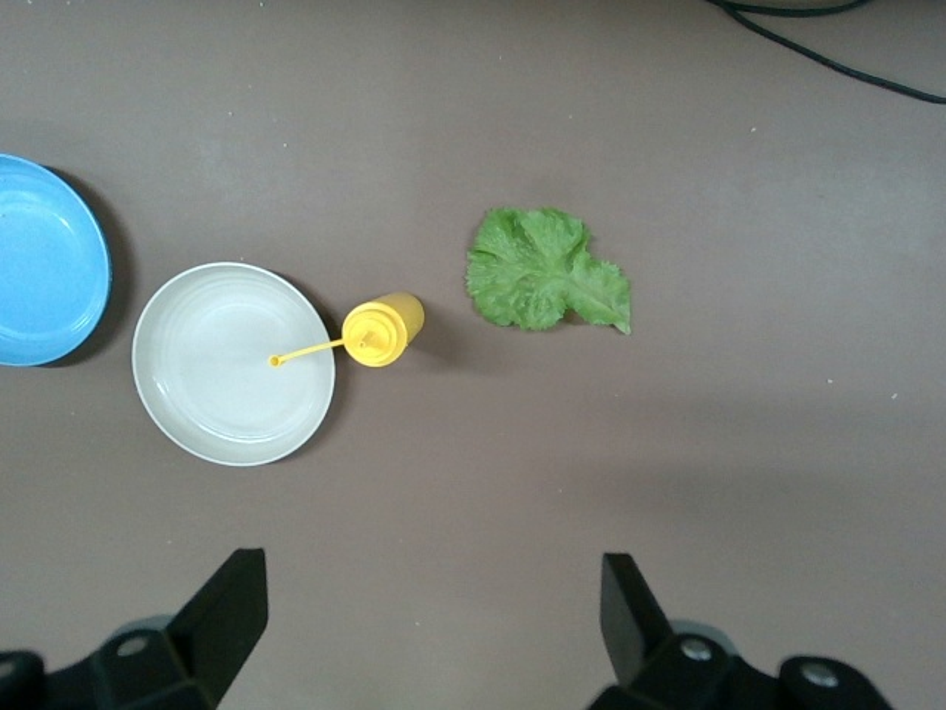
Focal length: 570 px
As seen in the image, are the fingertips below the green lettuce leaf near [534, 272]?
Yes.

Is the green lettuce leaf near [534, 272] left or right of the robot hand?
Right, judging by the image.

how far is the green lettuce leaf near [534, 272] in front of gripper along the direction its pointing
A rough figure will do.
38 centimeters or so.

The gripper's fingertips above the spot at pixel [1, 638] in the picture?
Yes.

